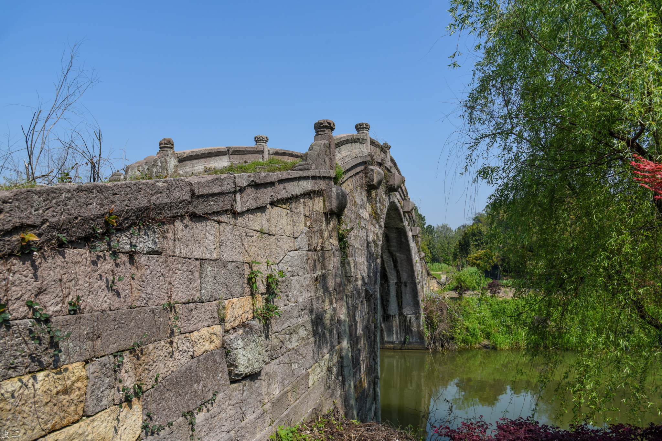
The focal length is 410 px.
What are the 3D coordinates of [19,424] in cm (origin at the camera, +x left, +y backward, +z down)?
(125, -163, 82)

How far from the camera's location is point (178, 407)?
2.48 metres

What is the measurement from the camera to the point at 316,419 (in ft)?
13.9

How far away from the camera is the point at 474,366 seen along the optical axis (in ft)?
45.6

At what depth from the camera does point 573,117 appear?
12.5 feet

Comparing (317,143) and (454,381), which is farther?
(454,381)

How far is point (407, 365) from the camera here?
49.1ft

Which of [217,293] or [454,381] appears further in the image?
[454,381]

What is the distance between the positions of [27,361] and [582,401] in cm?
447

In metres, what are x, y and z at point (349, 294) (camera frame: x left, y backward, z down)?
(-0.28, -5.98, 1.09)

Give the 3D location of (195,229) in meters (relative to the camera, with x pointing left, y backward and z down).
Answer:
(0.91, -2.72, 0.06)

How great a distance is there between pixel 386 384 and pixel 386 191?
7.45 meters

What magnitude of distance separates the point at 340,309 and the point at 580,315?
2.60 m

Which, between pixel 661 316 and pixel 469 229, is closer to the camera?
pixel 661 316

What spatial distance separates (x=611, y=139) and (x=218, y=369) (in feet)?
12.8

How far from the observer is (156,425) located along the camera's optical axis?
2309 millimetres

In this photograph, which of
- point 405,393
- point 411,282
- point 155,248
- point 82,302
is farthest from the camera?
point 411,282

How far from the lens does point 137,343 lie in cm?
221

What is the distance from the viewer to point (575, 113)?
372 centimetres

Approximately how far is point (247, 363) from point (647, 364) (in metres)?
3.69

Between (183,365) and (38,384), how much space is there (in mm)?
926

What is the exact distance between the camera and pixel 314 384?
4301 mm

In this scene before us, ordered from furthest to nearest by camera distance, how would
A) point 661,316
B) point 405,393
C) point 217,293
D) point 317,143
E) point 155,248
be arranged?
point 405,393 > point 317,143 > point 661,316 > point 217,293 > point 155,248
